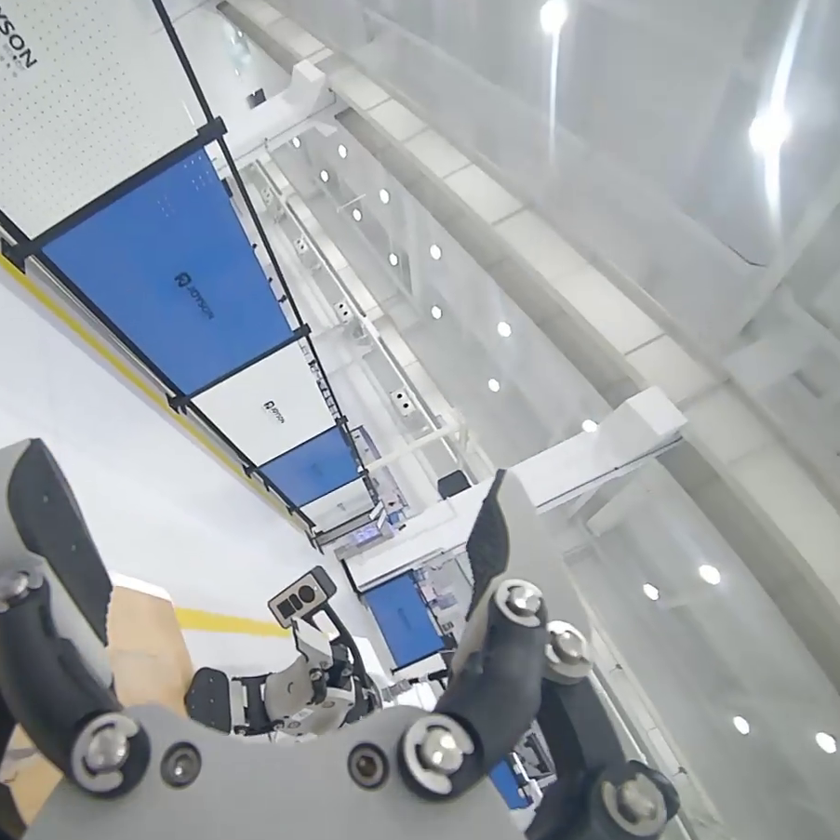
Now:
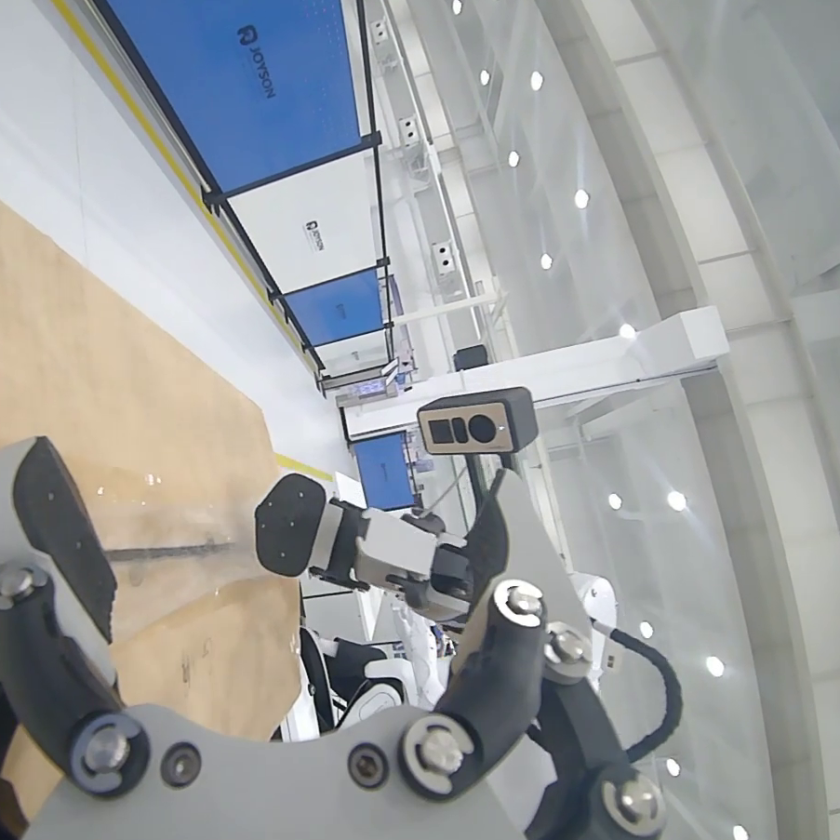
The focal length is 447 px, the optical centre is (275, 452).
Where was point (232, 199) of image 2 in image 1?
[195, 399]
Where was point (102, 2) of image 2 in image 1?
[65, 278]
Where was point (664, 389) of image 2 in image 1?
[646, 470]
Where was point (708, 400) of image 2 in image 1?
[691, 470]
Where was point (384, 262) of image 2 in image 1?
[342, 420]
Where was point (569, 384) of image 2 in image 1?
[557, 486]
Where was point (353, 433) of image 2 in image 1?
[360, 584]
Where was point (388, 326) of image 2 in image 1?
[364, 473]
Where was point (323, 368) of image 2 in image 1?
[313, 526]
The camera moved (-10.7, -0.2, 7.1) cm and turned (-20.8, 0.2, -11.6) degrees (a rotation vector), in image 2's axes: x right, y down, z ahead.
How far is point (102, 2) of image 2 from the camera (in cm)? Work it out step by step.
Match in image 1: (65, 278)
Lens distortion: too large to triangulate
Depth ≈ 171.0 cm
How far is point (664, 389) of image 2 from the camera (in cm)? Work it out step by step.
Match in image 1: (646, 470)
Lens distortion: too large to triangulate
Depth ≈ 672.6 cm
